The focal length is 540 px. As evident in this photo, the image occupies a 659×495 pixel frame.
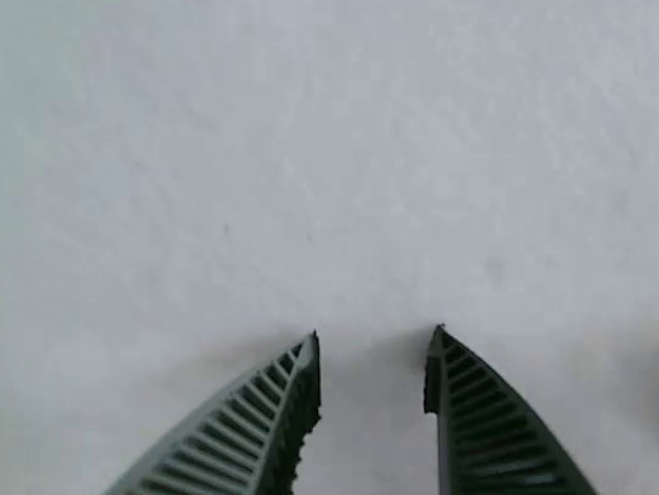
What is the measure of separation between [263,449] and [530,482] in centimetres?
4.1

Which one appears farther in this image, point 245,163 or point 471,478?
point 245,163

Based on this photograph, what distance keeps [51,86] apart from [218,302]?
59 millimetres

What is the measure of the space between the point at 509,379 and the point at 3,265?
4.73 inches

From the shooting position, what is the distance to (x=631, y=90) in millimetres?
113

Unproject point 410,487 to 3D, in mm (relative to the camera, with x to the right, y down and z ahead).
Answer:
(19, 58, 130)

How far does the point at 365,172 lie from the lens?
119 mm

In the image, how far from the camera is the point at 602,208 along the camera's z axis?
117 mm

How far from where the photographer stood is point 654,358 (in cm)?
12.1

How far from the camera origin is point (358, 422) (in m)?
0.128

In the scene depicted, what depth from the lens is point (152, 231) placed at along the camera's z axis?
0.125 meters

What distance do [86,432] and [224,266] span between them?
0.180ft

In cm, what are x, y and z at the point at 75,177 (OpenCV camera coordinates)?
(-5.7, -1.6, 12.5)

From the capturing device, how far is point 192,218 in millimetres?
124

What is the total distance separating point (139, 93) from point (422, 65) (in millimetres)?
61

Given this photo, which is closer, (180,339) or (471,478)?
(471,478)

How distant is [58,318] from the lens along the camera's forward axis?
0.429 ft

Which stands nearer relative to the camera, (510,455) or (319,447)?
(510,455)

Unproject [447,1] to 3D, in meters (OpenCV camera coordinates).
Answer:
(0.024, -0.051, 0.113)

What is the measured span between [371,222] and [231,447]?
5.6 centimetres

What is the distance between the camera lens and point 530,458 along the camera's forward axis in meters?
0.076
